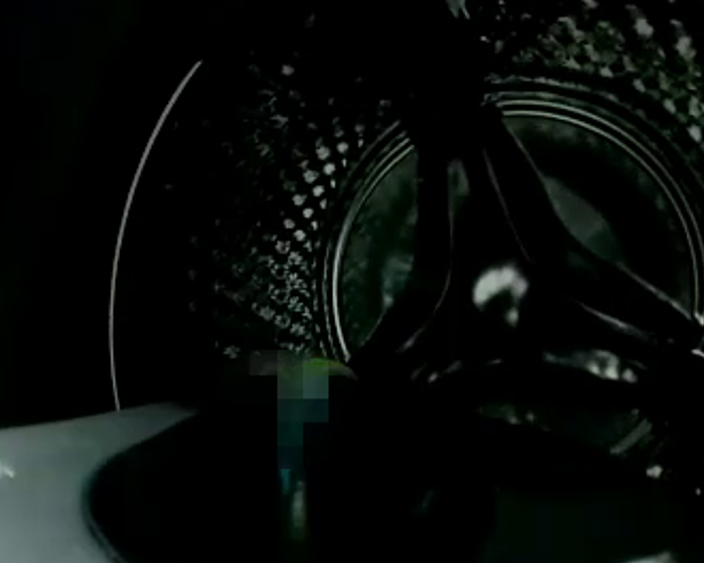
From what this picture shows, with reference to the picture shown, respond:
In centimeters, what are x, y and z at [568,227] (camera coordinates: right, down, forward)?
(24.5, -5.3, 33.2)

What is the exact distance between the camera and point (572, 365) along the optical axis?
356mm

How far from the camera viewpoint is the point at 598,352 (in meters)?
0.337

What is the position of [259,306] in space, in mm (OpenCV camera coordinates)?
(-119, 34, 409)

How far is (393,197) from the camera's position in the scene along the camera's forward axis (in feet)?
1.509

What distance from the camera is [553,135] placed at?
338 millimetres

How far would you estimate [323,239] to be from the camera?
1.580 ft

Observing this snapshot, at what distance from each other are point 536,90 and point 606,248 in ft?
0.659

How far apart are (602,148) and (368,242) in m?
0.334

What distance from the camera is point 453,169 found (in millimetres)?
415

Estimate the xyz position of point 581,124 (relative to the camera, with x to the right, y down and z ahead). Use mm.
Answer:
(280, -173, 320)

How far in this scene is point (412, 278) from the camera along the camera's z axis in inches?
17.03

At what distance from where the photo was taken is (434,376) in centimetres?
46.8

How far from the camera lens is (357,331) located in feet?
1.651

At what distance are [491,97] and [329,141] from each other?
0.218m

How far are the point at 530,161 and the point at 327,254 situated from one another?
1.013 ft
